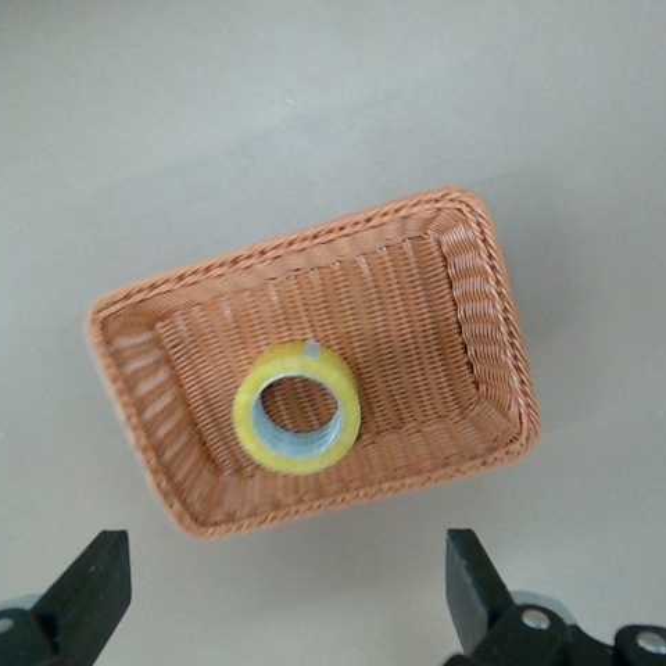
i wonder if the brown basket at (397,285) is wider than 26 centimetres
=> yep
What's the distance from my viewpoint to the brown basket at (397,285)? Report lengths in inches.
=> Maybe 19 inches.
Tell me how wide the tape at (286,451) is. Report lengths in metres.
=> Around 0.11 metres, I'd say.
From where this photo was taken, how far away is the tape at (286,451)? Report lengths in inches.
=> That's 19 inches.
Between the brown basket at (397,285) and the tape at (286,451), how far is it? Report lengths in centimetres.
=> Estimated: 18 centimetres.
